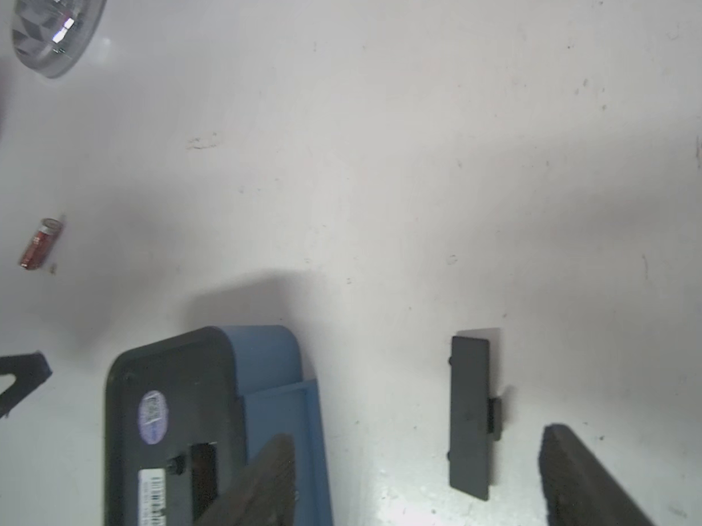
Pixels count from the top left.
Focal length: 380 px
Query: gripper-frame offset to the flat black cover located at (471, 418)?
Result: 3.5 cm to the right, 4.0 cm down and 3.9 cm forward.
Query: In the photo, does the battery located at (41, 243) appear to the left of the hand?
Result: Yes.
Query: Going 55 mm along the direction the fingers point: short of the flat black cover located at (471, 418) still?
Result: No.
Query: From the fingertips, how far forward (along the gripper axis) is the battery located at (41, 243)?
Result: Approximately 21.1 cm.
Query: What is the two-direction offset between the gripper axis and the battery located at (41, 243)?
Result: 28.0 cm to the left and 6.4 cm down.
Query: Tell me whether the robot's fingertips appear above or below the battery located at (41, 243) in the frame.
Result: Below.
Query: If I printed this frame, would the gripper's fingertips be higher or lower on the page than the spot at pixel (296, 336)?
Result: Lower.
